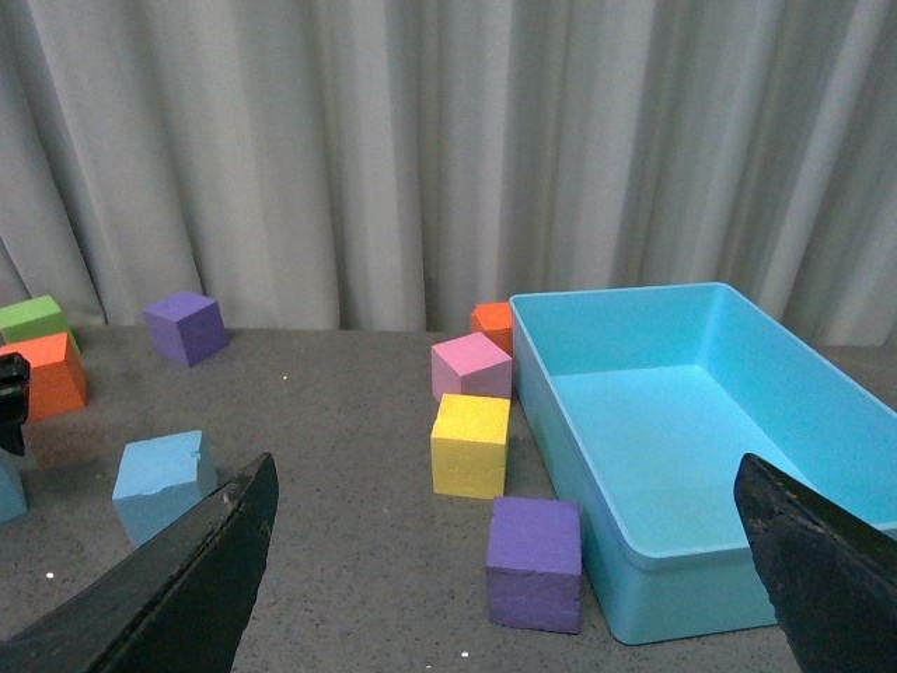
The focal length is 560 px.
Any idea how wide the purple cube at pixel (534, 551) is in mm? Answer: 57
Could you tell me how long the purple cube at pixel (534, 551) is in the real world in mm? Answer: 80
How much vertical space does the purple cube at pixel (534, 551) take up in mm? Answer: 59
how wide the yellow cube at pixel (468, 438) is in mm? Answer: 60
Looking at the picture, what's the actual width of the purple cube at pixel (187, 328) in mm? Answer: 80
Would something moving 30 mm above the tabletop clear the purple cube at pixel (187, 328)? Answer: no
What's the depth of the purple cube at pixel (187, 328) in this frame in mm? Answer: 621
